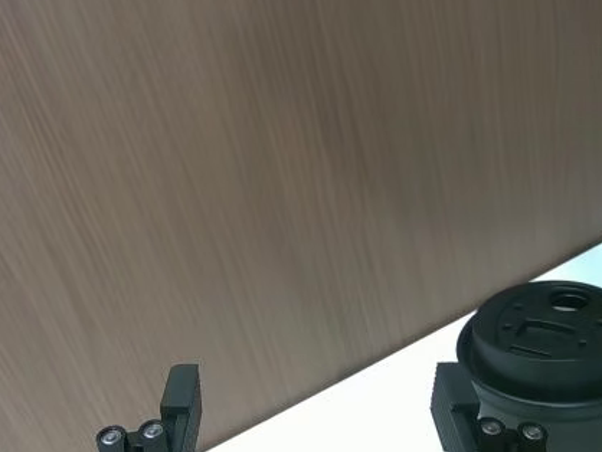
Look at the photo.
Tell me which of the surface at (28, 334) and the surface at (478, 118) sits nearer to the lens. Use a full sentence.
Looking at the surface at (28, 334) and the surface at (478, 118), what sits nearer the lens is the surface at (28, 334).
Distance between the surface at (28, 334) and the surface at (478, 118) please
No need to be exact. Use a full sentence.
The surface at (28, 334) and the surface at (478, 118) are 0.35 m apart.
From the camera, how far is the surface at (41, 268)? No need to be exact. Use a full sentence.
Measured from the camera, the surface at (41, 268) is 0.32 m away.
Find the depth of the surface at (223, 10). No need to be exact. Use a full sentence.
The range from the camera to the surface at (223, 10) is 0.34 m.
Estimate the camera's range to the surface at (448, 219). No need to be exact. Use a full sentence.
The depth of the surface at (448, 219) is 0.45 m.
